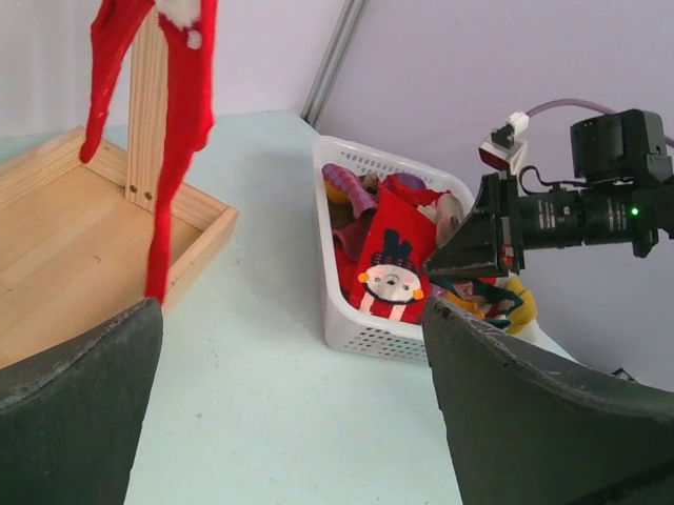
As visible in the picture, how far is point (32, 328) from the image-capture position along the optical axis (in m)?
0.393

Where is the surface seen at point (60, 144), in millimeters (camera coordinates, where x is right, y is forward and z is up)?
(-336, 520, 131)

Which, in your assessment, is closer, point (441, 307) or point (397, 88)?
point (441, 307)

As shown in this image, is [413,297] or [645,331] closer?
[413,297]

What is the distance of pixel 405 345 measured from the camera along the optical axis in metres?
0.505

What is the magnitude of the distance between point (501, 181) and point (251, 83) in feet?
1.728

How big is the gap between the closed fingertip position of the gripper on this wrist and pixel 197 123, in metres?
0.108

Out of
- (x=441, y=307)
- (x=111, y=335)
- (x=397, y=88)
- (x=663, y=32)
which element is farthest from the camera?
(x=397, y=88)

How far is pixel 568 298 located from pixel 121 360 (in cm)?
77.7

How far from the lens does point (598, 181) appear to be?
416 millimetres

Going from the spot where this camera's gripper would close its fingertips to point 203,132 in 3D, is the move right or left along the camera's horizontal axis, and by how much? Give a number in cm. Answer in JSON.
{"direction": "left", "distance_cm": 4.8}

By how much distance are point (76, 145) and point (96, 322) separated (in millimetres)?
257

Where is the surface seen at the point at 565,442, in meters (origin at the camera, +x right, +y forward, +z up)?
(0.036, 0.074, -0.030)

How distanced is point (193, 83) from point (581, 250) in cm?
69.1

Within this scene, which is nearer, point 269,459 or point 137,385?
point 137,385

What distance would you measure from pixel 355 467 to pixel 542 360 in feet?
1.286

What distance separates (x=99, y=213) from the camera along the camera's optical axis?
523 mm

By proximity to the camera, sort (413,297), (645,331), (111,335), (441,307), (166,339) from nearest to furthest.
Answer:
(111,335) < (441,307) < (166,339) < (413,297) < (645,331)

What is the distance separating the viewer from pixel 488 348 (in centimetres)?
10.3

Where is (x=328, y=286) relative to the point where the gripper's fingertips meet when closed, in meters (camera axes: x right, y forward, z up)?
(0.005, 0.303, -0.016)

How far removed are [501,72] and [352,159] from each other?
0.274m

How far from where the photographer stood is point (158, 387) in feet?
1.349

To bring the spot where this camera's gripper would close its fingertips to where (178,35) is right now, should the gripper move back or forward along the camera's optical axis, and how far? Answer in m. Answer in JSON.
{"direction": "forward", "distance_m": 0.044}

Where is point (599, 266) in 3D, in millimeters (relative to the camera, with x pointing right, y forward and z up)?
(395, 718, -22)

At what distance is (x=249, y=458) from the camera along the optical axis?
402 millimetres

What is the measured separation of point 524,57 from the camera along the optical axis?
27.62 inches

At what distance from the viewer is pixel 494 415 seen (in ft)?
0.325
